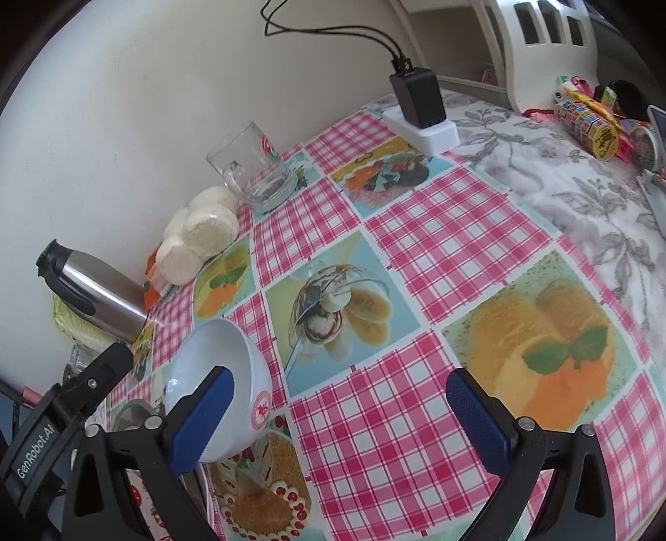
Question: Please give distance of point (434, 374) from point (334, 360). Answer in cm. Digits only.
Answer: 7.5

Question: Can you tell how far point (431, 458) is from the camera (cm)? Digits only.
Answer: 12.4

Question: Give me the direct distance from point (431, 458) to point (336, 140). Answer in cm. Digits only.
Answer: 42.1

Question: Point (288, 269) and point (317, 322): distance (cm)? Digits only.
Answer: 7.5

Question: At what distance from the camera does point (317, 322) appear (cm)? Digits only.
Answer: 21.0

Question: Point (288, 269) vs point (334, 360), which is nearer the lens?
Answer: point (334, 360)

Question: Tell me how far into the scene point (336, 140) sits, measured from the camera. Answer in cm. Digits only.
Answer: 35.7

Question: Estimate the distance between the camera and point (434, 374). Answer in cm. Digits only.
Answer: 14.9

